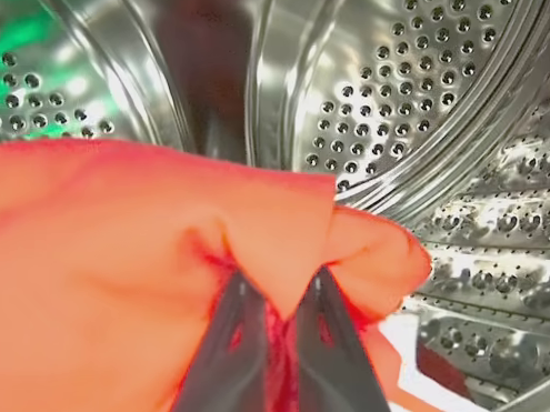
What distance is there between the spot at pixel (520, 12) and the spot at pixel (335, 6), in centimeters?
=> Roughly 13.2 centimeters
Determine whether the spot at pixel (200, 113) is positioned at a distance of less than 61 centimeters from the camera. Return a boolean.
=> True
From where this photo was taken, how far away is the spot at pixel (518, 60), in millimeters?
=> Roughly 380 millimeters
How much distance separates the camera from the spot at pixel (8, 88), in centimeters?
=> Roughly 37.0 centimeters
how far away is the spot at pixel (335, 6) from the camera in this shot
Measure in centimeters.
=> Roughly 34.5 centimeters
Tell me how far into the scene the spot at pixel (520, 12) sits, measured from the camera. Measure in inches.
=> Roughly 14.3 inches
